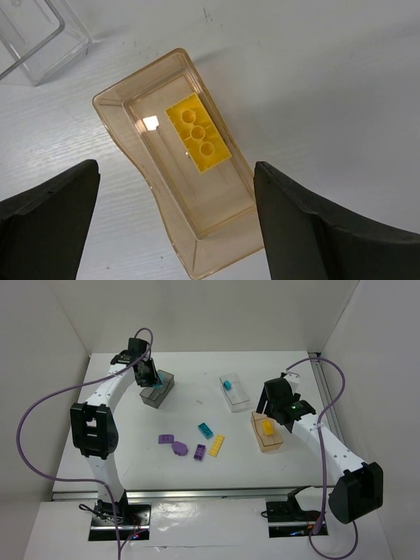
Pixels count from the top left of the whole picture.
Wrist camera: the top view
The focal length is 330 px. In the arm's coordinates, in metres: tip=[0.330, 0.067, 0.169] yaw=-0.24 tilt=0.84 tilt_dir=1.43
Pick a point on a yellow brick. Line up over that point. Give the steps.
Yellow brick: pixel (198, 133)
Spot straight below the gripper: (197, 143)
Offset right in the image ~ 0.001 m
Offset up in the image ~ 0.008 m
Image right, in the arm's axes = (cos(yaw), sin(yaw)) = (cos(-0.24), sin(-0.24)) = (0.971, -0.238)
Image up, in the arm's axes = (-sin(yaw), cos(yaw)) = (0.238, 0.971)
Move = offset right * image right + offset up * image up = 0.001 * (0.971, -0.238) + 0.008 * (0.238, 0.971) = (0.003, 0.008) m
Goal = tip + move = (0.330, 0.067) + (0.003, 0.008) = (0.333, 0.075) m
Length of the move = sqrt(0.003**2 + 0.008**2) = 0.009 m
Lined up to begin with (within 0.02 m)? 0.009 < 0.02, so yes
